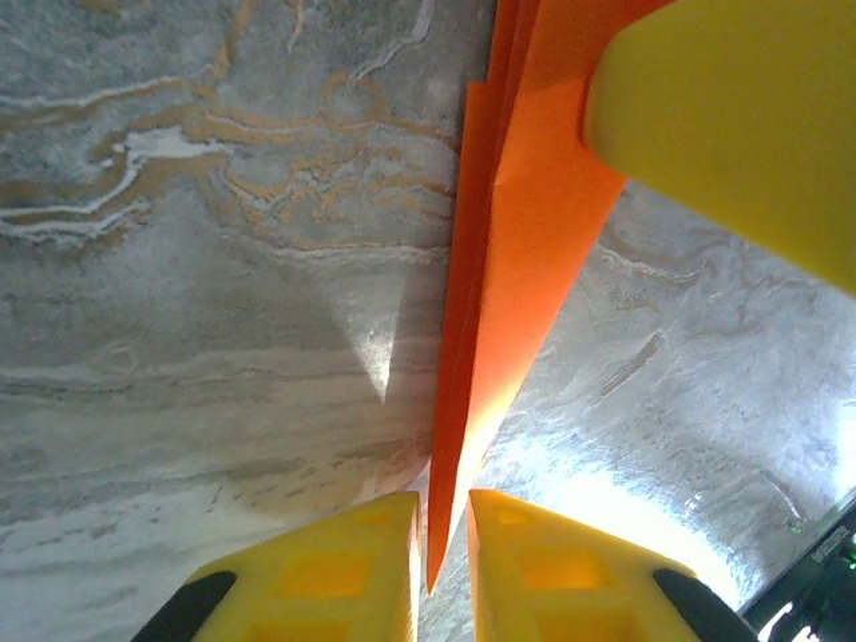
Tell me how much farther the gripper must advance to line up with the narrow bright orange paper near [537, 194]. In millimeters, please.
Close to 22 mm.

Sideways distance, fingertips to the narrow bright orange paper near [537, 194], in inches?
Probably 0.6 in to the right.

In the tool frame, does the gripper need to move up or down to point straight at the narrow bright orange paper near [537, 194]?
Go up.

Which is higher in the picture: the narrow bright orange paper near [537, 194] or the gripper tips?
The narrow bright orange paper near [537, 194] is higher in the picture.

